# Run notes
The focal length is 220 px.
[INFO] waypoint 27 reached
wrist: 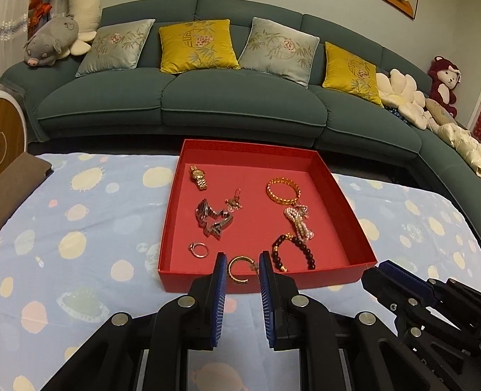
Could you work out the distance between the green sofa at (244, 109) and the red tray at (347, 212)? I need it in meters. 0.660
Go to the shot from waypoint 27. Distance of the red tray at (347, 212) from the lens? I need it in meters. 0.287
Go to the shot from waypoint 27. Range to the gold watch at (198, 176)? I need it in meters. 0.337
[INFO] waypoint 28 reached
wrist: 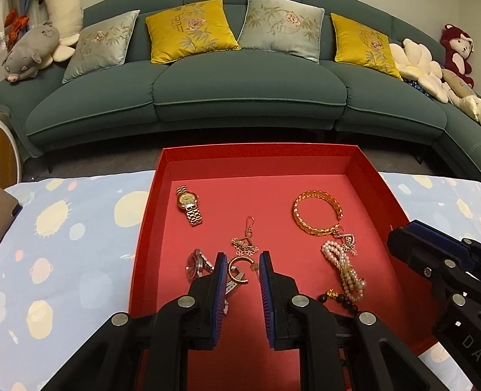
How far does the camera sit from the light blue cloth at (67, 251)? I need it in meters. 0.187
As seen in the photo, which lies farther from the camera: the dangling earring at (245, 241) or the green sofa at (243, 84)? green sofa
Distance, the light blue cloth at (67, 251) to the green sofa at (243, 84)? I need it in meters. 0.680
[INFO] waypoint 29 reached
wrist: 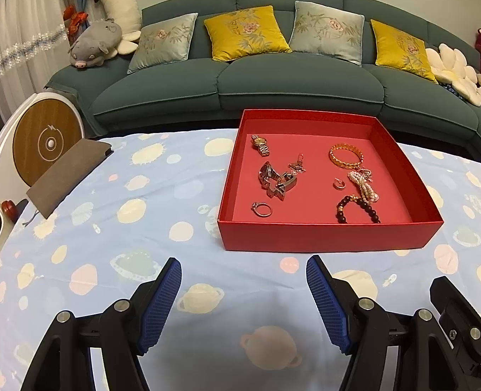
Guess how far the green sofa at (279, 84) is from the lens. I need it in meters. 0.774
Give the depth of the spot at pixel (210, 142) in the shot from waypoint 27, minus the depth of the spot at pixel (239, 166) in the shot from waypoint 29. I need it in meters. 0.059
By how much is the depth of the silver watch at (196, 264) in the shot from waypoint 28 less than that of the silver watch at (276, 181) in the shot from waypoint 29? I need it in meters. 0.119
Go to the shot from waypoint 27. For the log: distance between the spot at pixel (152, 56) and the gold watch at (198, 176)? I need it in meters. 1.134
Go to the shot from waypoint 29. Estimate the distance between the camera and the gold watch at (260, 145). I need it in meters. 0.335
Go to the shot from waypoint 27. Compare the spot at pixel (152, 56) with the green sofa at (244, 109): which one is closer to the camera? green sofa at (244, 109)
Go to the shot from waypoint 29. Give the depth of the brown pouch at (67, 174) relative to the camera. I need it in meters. 0.344
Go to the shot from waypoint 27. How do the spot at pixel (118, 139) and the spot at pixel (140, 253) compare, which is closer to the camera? spot at pixel (140, 253)
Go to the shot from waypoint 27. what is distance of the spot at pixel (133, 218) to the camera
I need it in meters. 0.276
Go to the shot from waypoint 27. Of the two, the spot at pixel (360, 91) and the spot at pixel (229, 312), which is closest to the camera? spot at pixel (229, 312)
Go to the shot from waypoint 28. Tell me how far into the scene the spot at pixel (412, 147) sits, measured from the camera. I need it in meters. 1.080
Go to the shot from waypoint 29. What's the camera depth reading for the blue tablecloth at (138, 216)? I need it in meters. 0.270
